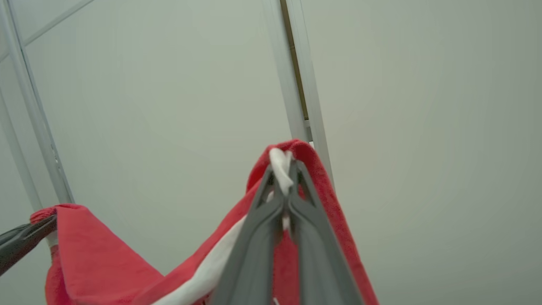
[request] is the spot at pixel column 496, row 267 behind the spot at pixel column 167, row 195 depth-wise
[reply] No
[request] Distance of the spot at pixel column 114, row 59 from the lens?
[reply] 0.746m
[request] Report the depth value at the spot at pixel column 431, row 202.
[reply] 0.525m
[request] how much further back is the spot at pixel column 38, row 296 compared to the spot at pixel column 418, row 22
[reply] 0.481m
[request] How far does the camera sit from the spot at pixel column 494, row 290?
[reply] 0.513m
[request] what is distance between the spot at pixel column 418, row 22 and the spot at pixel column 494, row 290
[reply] 0.570m
